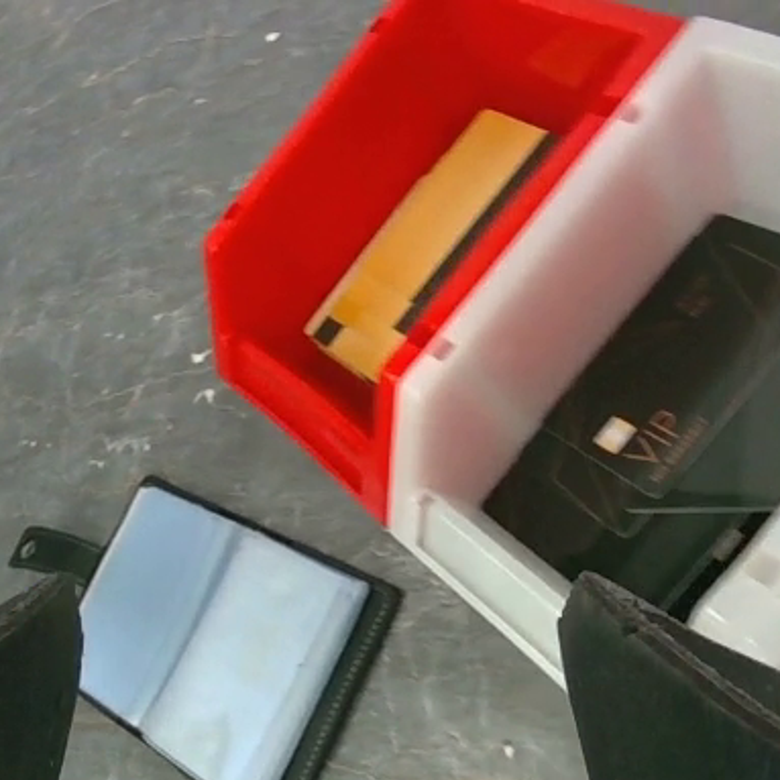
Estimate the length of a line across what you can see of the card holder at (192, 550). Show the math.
Real span: about 10.1 cm
Edges: (133, 734), (236, 515)
Apparent span = sqrt((236 - 133)^2 + (734 - 515)^2) = 242 px
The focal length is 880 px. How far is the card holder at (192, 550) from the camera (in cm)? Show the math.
Depth = focal length * real span / apparent span = 880 * 10.1 / 242 = 36.7 cm
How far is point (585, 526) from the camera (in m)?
0.287
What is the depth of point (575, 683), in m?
0.143
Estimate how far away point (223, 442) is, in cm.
41.1
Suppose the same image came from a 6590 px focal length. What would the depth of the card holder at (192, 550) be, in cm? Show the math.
Depth = focal length * real span / apparent span = 6590 * 10.1 / 242 = 275.0 cm
